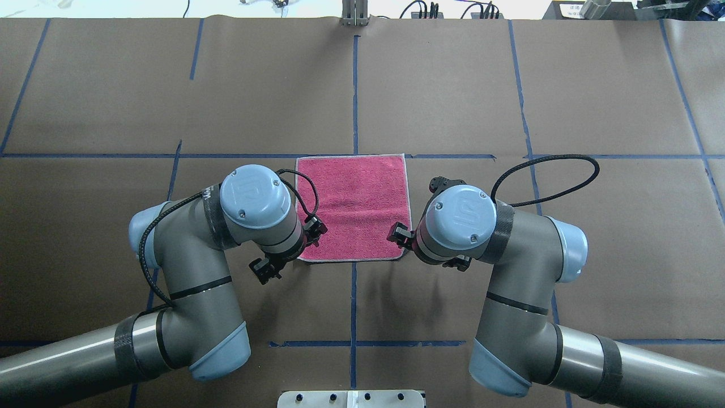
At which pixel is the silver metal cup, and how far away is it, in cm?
(592, 9), 107.3 cm
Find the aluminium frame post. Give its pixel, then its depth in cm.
(354, 12), 98.9 cm
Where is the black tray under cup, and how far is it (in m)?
(558, 10), 1.102 m
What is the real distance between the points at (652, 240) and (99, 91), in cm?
129.0
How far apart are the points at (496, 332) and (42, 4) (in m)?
1.524
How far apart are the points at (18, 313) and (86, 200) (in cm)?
24.5
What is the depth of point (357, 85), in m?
0.970
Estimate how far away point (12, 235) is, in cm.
82.2
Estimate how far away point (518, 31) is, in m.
1.029
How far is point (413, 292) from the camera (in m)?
0.791
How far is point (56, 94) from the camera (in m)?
0.943
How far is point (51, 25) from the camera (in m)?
1.026
